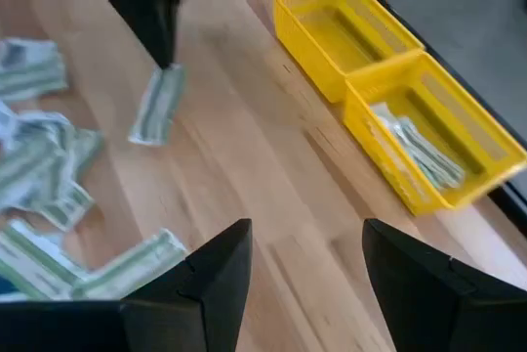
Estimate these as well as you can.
(1) To centre the strip at [164, 91] in a zoomed-in view, which direction should the view window pan, left or right?
Solution: left
(2) To get farther from the strip at [164, 91], which way should the gripper slide sideways in the camera's view, right or left?
Solution: right
